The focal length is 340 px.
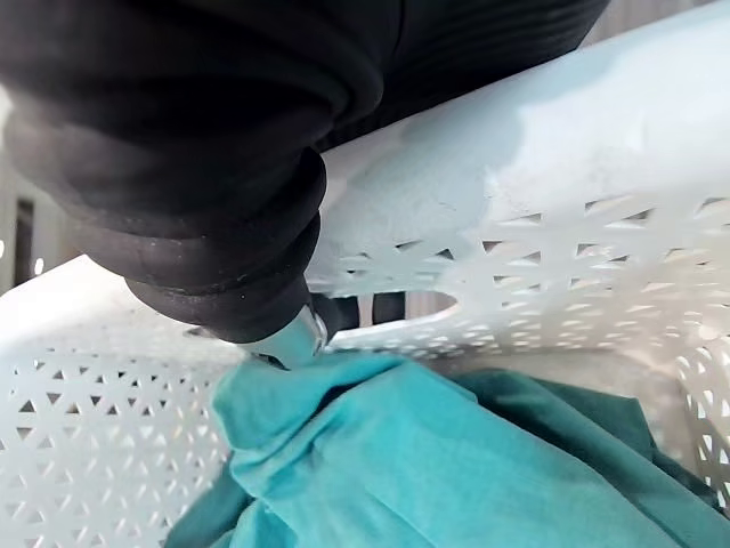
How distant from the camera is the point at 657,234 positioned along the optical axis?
8.7cm

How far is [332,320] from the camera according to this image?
4.98 inches

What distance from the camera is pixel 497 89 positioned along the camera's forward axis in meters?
0.069

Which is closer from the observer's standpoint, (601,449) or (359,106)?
(359,106)

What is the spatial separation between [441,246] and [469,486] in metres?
0.110

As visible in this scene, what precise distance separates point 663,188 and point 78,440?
25.0 centimetres

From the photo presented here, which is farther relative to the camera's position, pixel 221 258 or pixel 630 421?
pixel 630 421

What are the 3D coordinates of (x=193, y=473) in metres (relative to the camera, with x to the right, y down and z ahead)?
(-0.102, 0.116, 0.216)

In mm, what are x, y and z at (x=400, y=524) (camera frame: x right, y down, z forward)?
(19, 100, 146)

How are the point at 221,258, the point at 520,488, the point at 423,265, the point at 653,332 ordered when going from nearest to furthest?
the point at 221,258, the point at 423,265, the point at 520,488, the point at 653,332

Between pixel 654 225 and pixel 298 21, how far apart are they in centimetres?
9.3

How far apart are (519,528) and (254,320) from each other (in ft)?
0.416

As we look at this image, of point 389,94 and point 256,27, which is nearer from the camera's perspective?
point 256,27

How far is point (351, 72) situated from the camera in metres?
0.050

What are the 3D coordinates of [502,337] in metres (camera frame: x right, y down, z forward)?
(0.080, 0.027, 0.189)

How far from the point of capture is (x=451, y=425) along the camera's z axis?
0.509ft

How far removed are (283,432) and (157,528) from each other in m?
0.106

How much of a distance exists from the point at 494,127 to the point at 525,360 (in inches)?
7.54

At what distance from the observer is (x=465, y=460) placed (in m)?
0.145

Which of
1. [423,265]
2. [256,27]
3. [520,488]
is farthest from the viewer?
[520,488]

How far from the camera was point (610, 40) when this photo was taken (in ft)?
0.215

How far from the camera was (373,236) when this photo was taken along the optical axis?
0.083m

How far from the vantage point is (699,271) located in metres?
0.110
